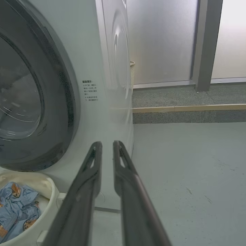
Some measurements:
Prompt: How far do you reckon the surface at 164,83 is from the surface at 1,61 in cm?
Response: 116.9

Prompt: How far away does the surface at 164,83 sit from the point where this was shot in cm?
Response: 137.0

Prompt: I want to know how far the surface at 160,85 is from the camera. Give it in cm.
Response: 135.1

Prompt: Which object lies further away from the lens, the surface at 1,61 or the wooden strip at 231,107?
Response: wooden strip at 231,107

Prompt: Tell me how far into the scene the surface at 62,66 sits, measured from the camera. Give it in cm.
Response: 32.0

Prompt: Which one is more in the foreground, the surface at 25,180 or the surface at 1,26?
Response: surface at 1,26

Prompt: What is the distance between the camera and the surface at 198,32 in cm?
Response: 119.7

